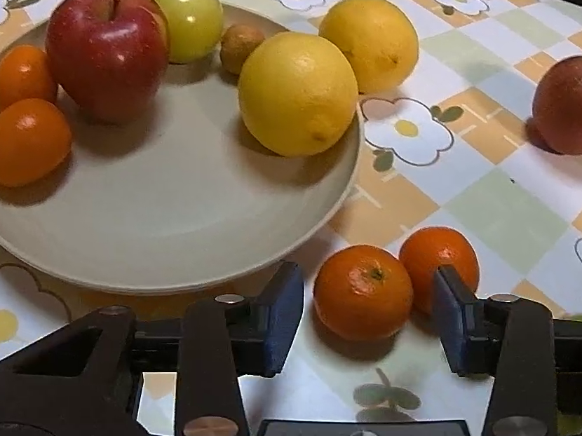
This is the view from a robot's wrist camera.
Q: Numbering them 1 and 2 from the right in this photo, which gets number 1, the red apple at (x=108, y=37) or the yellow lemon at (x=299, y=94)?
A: the yellow lemon
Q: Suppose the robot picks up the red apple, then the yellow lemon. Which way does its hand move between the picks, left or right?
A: right
